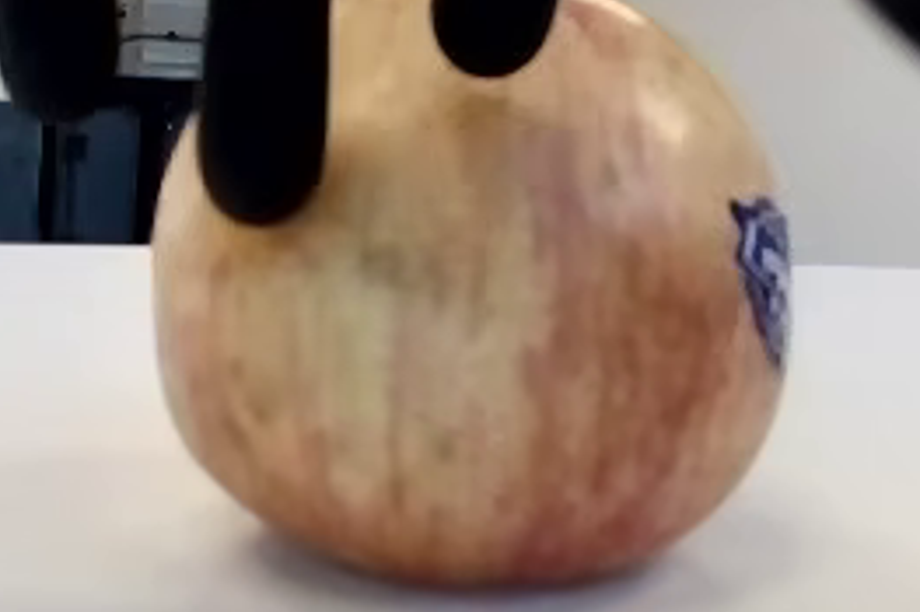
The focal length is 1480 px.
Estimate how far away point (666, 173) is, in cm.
15.0
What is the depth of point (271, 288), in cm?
14.7
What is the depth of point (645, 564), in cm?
17.9
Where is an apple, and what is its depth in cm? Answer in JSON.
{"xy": [477, 337], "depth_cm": 14.5}
